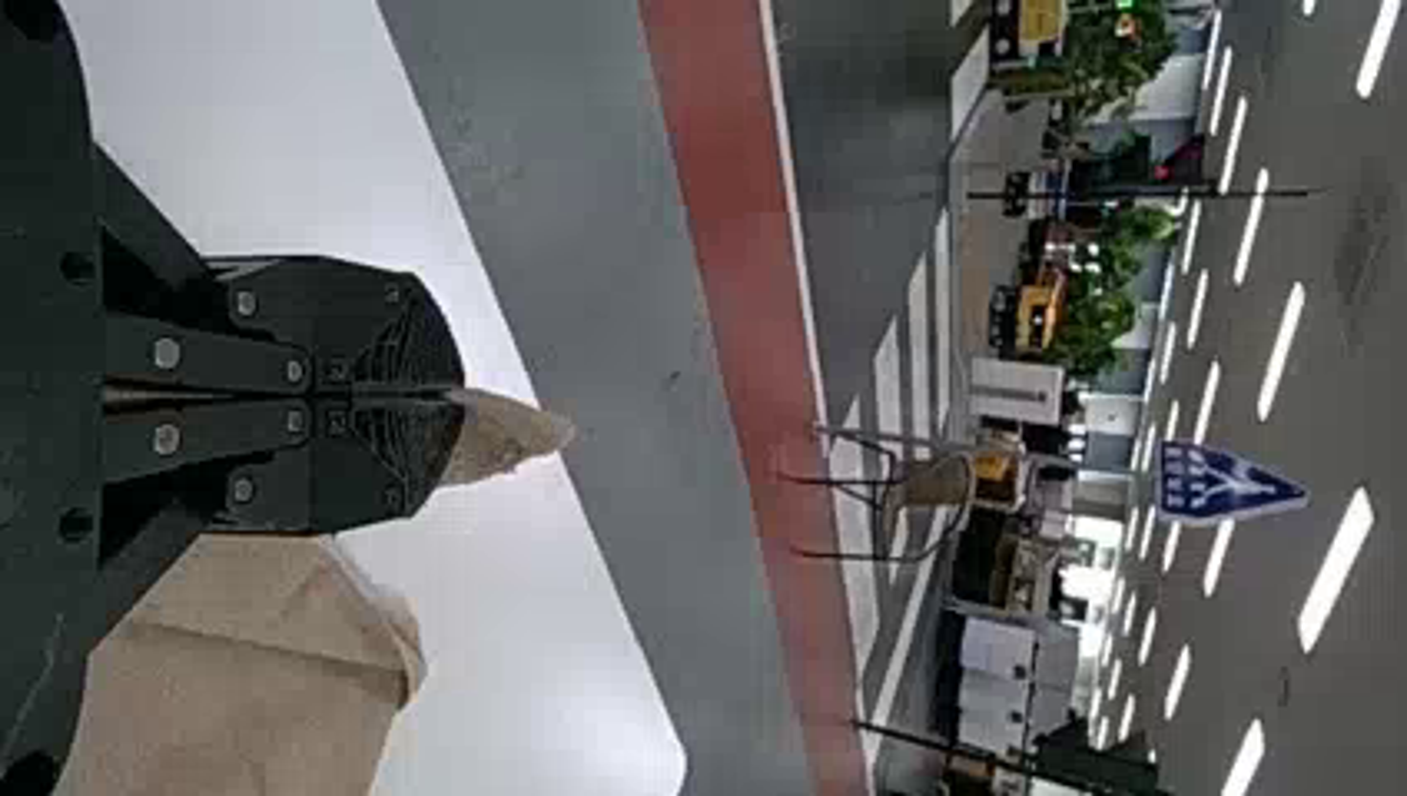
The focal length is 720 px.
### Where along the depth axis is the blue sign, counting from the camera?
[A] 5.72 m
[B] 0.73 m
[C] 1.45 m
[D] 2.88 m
[D]

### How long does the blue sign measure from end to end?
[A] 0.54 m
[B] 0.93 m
[A]

